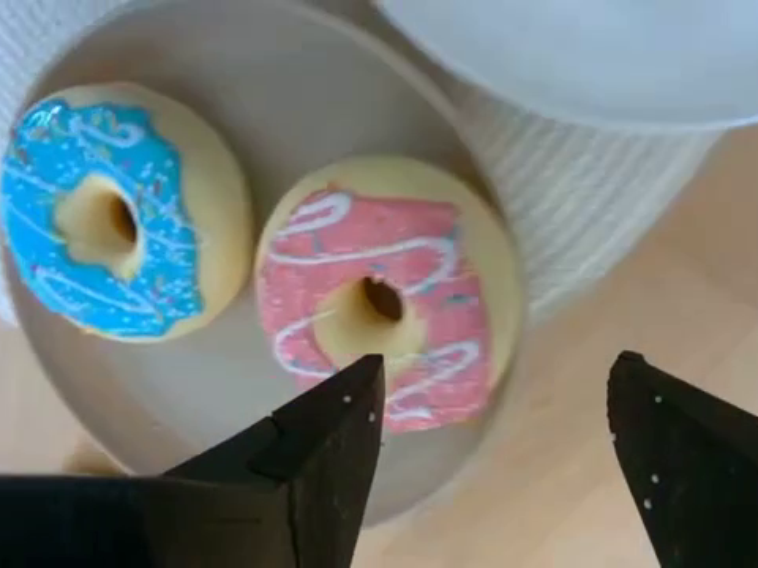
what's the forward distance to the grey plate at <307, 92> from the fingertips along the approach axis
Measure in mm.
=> Something like 73 mm.
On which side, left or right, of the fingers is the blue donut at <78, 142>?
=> Confirmed: left.
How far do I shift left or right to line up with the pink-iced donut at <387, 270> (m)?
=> About 0.022 m left.
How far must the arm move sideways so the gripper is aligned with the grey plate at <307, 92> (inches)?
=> Around 1.9 in left.
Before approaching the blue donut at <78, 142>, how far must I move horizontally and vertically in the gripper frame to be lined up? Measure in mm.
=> You'd move 114 mm left and 45 mm up.
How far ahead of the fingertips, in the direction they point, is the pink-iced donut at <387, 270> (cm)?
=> Looks like 3.6 cm.
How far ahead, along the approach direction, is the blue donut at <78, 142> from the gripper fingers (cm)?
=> 5.7 cm forward.
